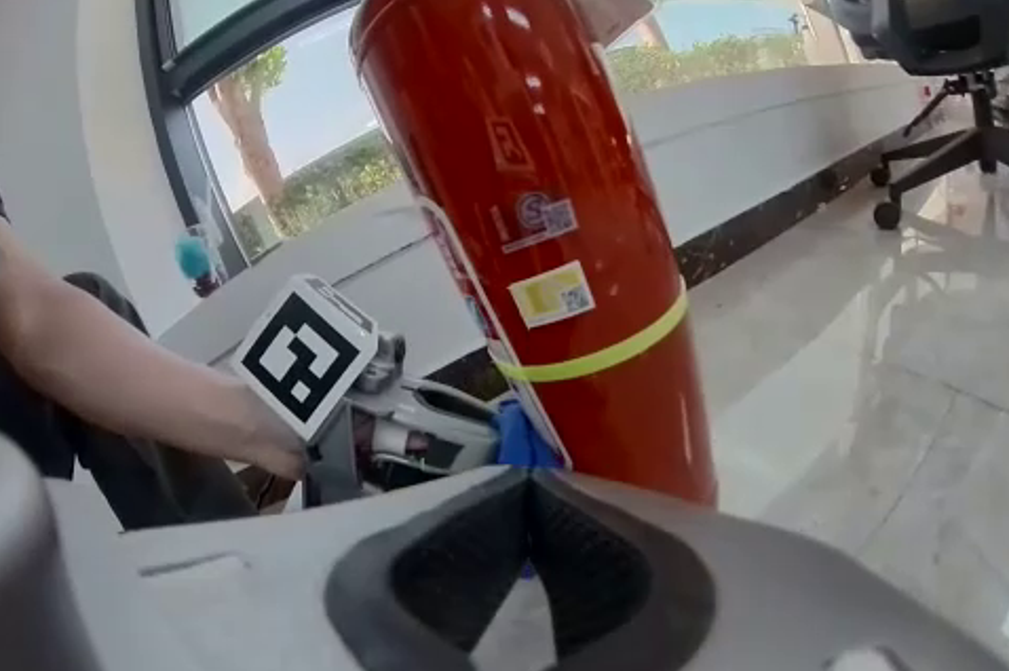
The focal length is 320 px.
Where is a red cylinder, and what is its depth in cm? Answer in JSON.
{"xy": [480, 66], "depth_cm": 10.6}
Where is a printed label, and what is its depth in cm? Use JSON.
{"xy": [556, 296], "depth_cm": 13.6}
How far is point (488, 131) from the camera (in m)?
0.115
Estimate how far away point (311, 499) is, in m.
0.163
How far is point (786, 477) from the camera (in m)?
0.216
